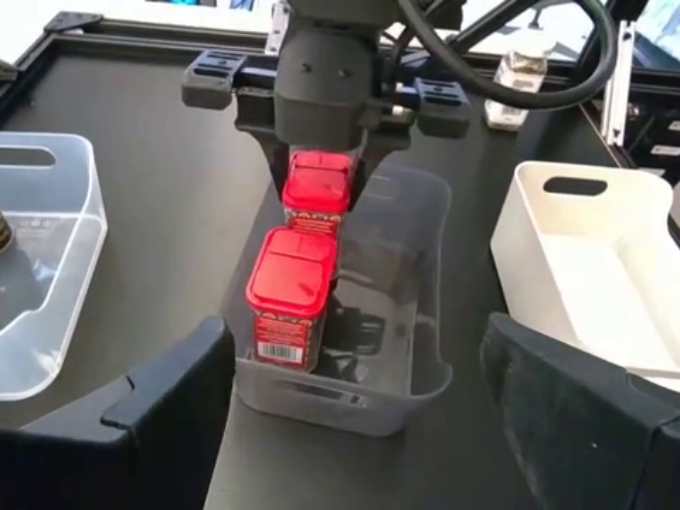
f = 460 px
- So how far away from us is the point at (641, 407) in this picture? Use a full sentence.
- The range from the camera to the point at (641, 407) is 6.5cm.
- closer one? the point at (146, 160) / the red tin located at (318, 191)
Use a full sentence.
- The nearer to the camera, of the point at (146, 160) and the red tin located at (318, 191), is the red tin located at (318, 191).
- Measure how far the point at (146, 160) and the red tin located at (318, 191) are from each other. Use a full sentence.
- The distance of the point at (146, 160) from the red tin located at (318, 191) is about 24.8cm.
- What's the range from the camera to the point at (496, 223)? Use a full sentence.
- As far as I can tell, the point at (496, 223) is 46.9cm from the camera.
- Which sits further from the lens, the point at (377, 281) or the point at (159, 471)? Use a full sentence.
- Of the point at (159, 471) and the point at (377, 281), the one farther from the camera is the point at (377, 281).
